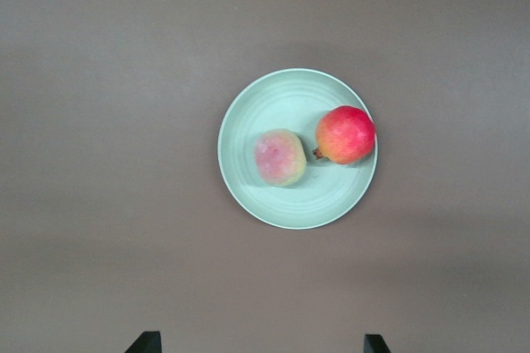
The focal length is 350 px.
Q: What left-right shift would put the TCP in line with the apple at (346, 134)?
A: right: 3.4 in
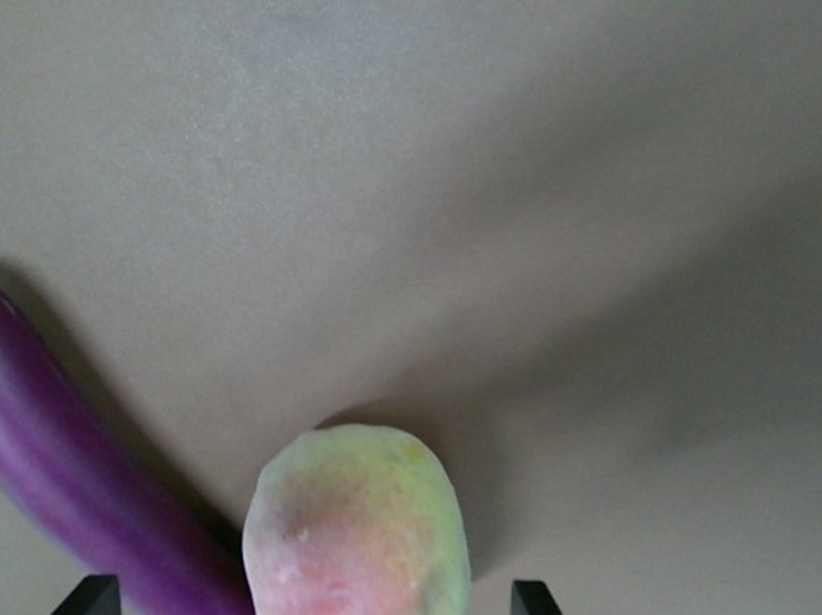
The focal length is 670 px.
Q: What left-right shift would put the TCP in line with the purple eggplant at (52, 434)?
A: left: 3.5 in
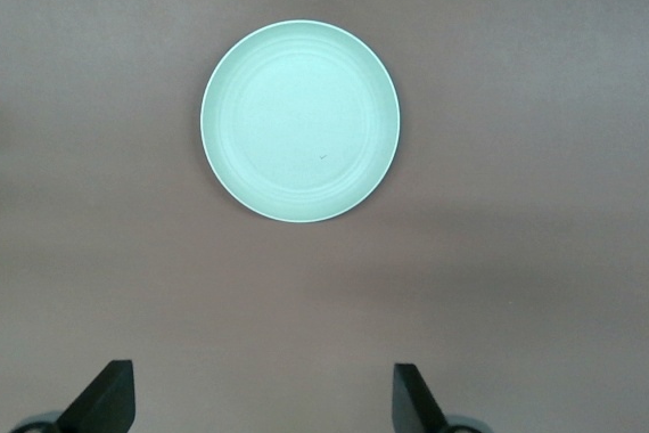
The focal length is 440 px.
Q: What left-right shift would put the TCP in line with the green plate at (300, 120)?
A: right: 0.7 in
